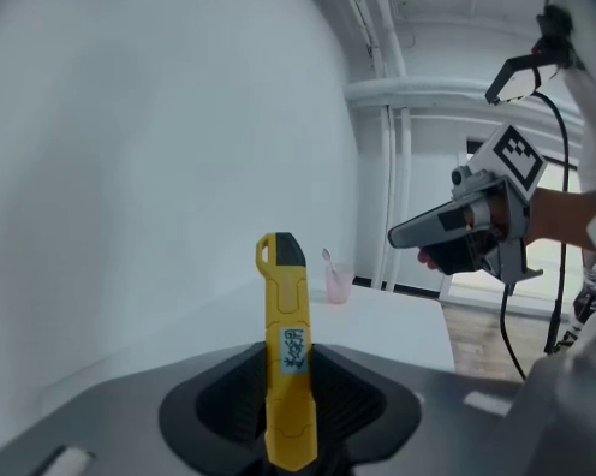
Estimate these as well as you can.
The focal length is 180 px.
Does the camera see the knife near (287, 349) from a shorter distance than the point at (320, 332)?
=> yep
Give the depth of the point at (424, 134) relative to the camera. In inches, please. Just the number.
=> 47.1
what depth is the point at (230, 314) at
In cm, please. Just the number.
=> 38.8
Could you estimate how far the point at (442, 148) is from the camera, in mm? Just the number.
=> 1175
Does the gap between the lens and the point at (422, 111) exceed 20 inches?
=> yep
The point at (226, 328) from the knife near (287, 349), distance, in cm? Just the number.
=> 30.6
